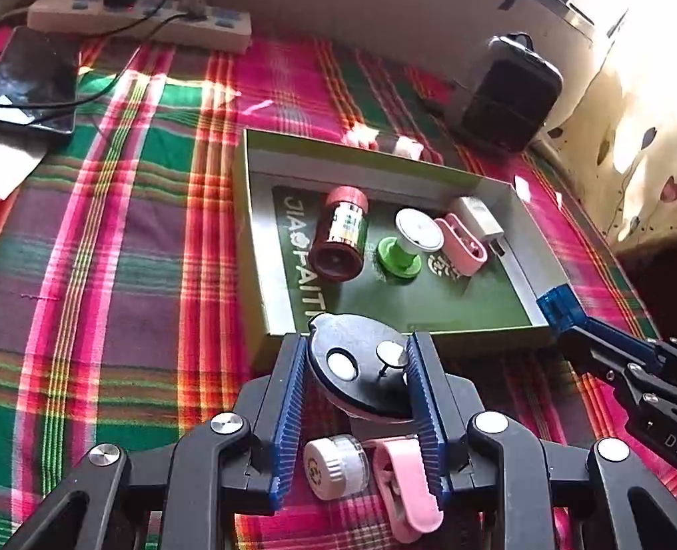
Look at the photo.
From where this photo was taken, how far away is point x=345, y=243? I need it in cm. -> 22.0 centimeters.
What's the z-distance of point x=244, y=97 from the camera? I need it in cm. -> 33.5 centimeters.
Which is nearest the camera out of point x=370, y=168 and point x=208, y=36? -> Point x=370, y=168.
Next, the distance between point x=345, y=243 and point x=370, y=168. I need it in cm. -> 9.7 centimeters.
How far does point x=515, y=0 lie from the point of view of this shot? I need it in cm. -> 45.7 centimeters.
